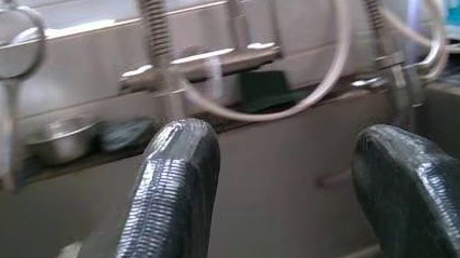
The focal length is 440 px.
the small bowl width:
7cm
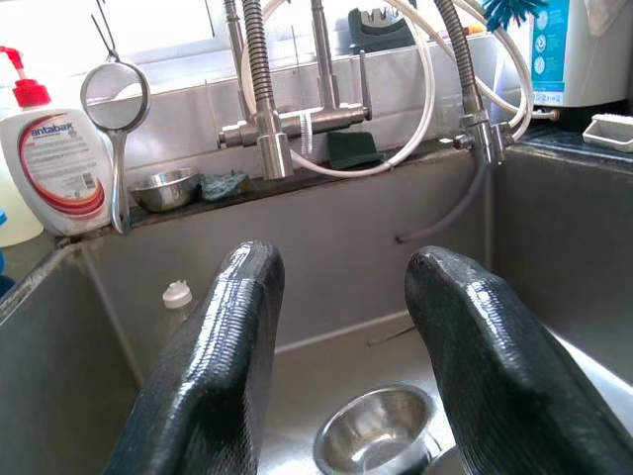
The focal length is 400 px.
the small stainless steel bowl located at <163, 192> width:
7cm
